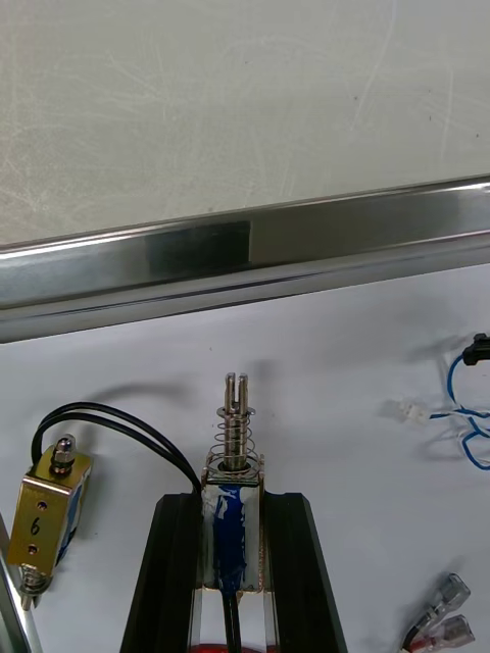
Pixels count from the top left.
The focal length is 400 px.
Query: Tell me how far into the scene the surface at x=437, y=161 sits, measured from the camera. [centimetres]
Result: around 11.4 cm
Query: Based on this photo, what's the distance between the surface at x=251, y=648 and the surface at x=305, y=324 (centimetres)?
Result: around 11.7 cm
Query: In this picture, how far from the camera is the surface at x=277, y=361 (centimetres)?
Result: around 11.9 cm
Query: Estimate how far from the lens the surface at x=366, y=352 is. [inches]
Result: around 4.8 in
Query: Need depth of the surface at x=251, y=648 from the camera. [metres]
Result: around 0.139 m
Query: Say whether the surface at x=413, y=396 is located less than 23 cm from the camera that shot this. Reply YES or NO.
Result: YES
